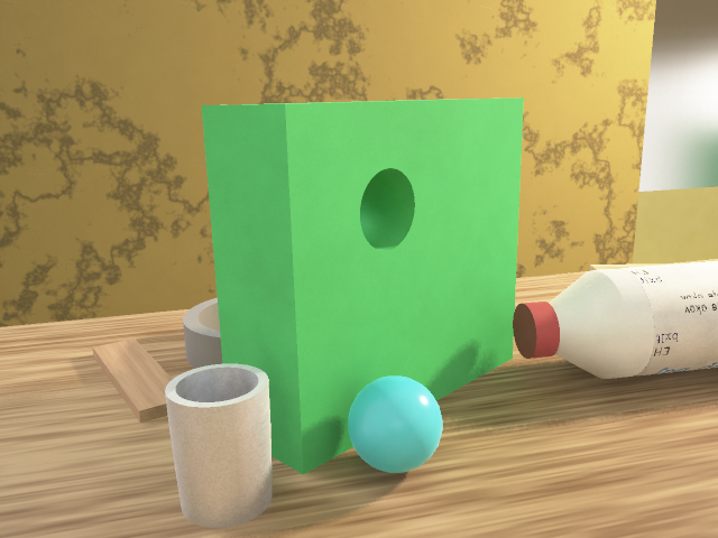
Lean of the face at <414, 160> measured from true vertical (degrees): 0°
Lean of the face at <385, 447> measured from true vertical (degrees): 0°
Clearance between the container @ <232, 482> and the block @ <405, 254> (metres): 0.013 metres
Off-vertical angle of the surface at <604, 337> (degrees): 4°
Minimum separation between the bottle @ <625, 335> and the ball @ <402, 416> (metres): 0.082 metres
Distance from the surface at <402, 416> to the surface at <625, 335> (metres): 0.140 metres
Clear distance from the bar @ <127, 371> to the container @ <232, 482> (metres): 0.066 metres
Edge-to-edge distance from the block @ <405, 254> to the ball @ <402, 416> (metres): 0.004 metres
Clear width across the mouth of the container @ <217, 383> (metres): 0.031 metres
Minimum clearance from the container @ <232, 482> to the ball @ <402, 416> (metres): 0.033 metres
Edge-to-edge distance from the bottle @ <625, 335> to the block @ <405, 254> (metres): 0.009 metres
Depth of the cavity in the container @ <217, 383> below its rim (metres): 0.045 metres
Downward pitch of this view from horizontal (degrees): 15°
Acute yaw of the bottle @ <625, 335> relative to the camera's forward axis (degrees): 80°
